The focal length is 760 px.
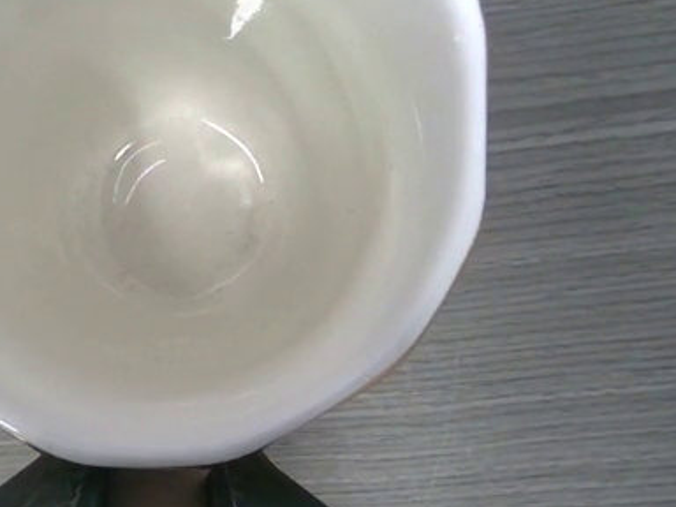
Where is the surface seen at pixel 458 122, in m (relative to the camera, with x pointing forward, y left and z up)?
(0.096, -0.013, 0.015)

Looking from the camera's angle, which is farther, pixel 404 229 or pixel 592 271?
pixel 592 271

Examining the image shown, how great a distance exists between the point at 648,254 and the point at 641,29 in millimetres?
58

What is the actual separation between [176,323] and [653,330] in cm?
14.7

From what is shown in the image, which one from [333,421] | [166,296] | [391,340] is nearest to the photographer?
[391,340]

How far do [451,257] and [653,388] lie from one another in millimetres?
145

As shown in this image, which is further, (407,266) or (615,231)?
(615,231)

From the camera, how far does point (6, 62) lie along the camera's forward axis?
0.104 meters

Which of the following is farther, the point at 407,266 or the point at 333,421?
the point at 333,421

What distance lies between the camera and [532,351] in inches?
8.53

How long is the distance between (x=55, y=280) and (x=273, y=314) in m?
0.034

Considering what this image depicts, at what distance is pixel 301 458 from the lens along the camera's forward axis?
0.692 ft

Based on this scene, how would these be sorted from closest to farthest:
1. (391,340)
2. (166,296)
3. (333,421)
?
(391,340), (166,296), (333,421)

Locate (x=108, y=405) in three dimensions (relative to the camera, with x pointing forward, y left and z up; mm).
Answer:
(94, 30, -20)

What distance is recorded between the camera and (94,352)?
0.104 meters

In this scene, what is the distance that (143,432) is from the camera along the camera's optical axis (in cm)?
9.2

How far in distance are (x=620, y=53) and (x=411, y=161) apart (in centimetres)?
14.1

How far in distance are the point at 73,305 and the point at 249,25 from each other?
0.049 meters

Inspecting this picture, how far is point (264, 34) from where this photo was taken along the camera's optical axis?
0.113 m

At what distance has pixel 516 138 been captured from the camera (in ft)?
0.718

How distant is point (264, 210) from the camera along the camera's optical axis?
0.127 m

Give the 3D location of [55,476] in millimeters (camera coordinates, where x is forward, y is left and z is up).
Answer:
(94, 37, -30)

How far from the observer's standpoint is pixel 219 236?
0.127 metres
